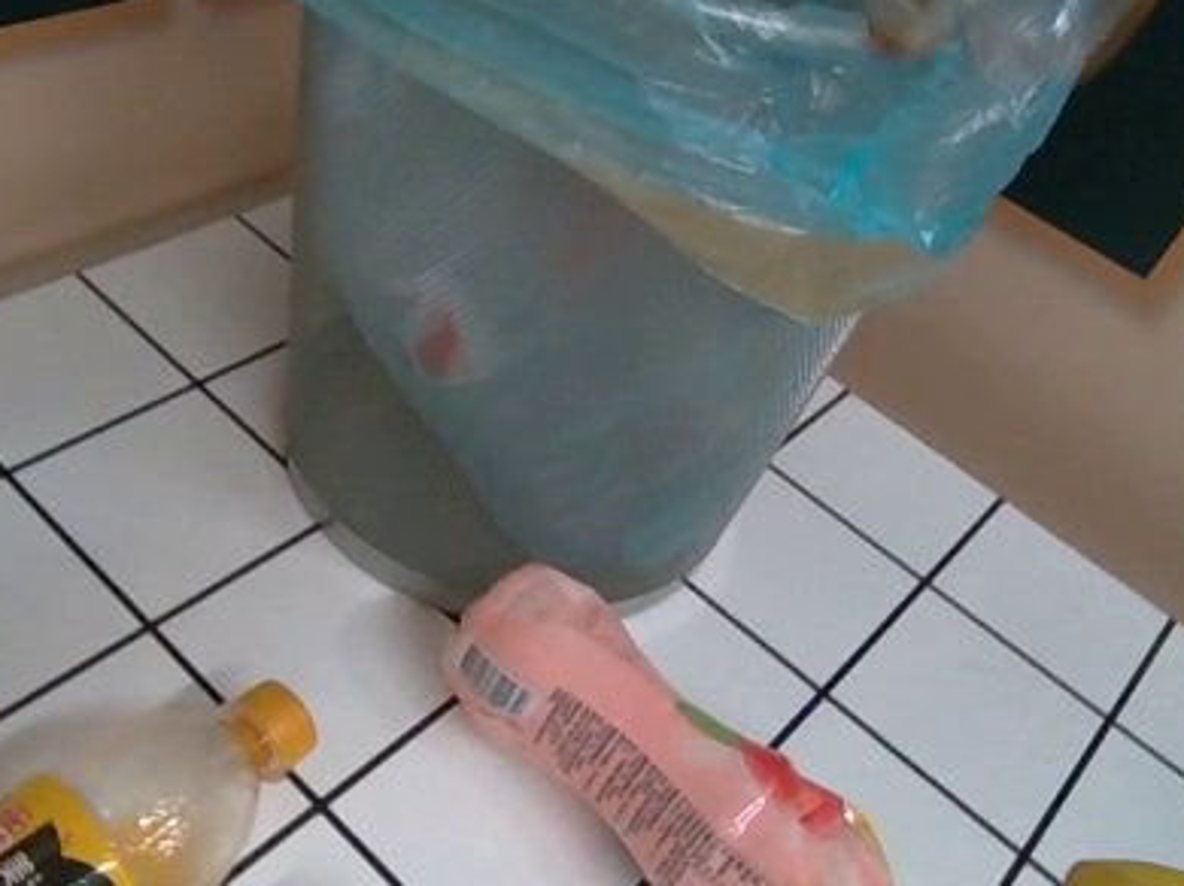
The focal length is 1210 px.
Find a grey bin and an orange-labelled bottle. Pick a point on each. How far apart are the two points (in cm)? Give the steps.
Grey bin: pixel (544, 338), depth ≈ 39.7 cm
Orange-labelled bottle: pixel (89, 869), depth ≈ 33.8 cm
Offset in the image plane ≈ 20.4 cm
Depth offset = 39.7 - 33.8 = 5.9 cm
Straight-line distance = √(offset in the image plane² + depth offset²) = √(20.4² + 5.9²) = 21.2 cm
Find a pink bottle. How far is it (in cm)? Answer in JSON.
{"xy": [699, 793], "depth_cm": 39.5}
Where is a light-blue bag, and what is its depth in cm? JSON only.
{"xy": [739, 53], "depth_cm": 29.2}
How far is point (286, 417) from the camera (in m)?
0.56
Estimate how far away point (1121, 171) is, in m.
0.59
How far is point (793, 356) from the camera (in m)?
0.41
